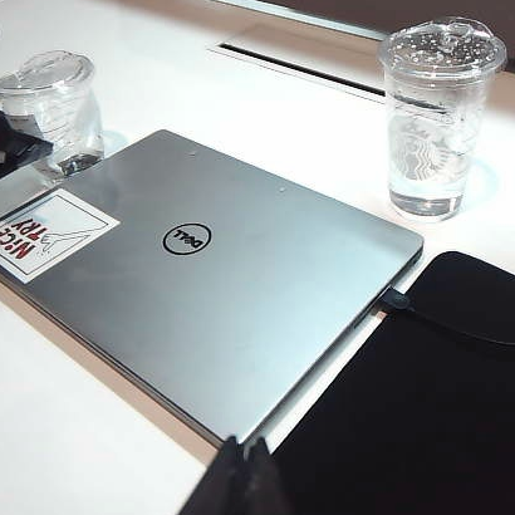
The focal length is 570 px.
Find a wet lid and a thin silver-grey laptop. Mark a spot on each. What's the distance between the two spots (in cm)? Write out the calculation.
Wet lid: at (447, 49), depth ≈ 43.2 cm
Thin silver-grey laptop: at (207, 273), depth ≈ 43.9 cm
Gap across the image ≈ 24.9 cm
Depth gap = 43.9 - 43.2 = 0.7 cm
Straight-line distance = √(gap across the image² + depth gap²) = √(24.9² + 0.7²) = 24.9 cm
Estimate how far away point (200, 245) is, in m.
0.464
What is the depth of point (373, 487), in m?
0.315
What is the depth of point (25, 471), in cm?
34.1
